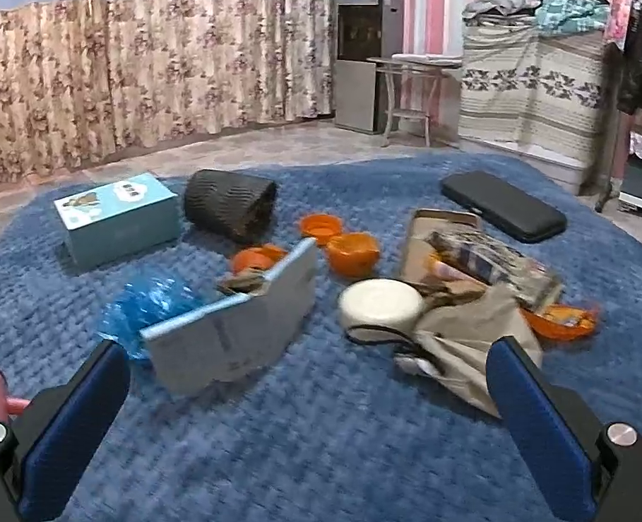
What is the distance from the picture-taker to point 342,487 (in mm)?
196

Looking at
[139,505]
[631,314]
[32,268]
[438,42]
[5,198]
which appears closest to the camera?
[139,505]

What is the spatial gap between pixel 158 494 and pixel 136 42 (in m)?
2.45

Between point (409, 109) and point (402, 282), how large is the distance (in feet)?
8.60

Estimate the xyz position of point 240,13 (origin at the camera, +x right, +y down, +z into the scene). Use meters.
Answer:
(-0.497, -1.533, 2.379)

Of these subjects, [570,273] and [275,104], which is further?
[275,104]

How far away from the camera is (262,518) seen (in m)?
0.18

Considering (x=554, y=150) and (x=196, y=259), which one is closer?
(x=196, y=259)

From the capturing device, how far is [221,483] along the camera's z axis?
0.20 metres

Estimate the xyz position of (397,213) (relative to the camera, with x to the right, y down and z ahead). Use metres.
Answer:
(0.082, -0.050, 0.463)

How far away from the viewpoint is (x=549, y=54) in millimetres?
1720

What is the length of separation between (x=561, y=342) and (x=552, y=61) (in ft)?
6.53

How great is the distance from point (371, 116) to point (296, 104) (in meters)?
0.54

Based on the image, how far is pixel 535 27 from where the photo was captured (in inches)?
66.76

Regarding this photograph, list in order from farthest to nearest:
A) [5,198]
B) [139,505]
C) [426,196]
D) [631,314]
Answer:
[5,198] > [426,196] > [631,314] > [139,505]

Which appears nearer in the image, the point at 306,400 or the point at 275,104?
the point at 306,400

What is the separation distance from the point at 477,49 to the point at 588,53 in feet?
1.99

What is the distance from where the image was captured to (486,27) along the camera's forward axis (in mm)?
1891

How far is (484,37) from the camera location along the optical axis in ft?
6.32

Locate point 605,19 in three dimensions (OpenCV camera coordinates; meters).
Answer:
(1.350, -1.080, 1.479)

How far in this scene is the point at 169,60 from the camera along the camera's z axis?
7.316ft

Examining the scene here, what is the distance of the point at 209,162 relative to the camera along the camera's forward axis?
2.24 m

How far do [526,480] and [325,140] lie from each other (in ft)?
8.67
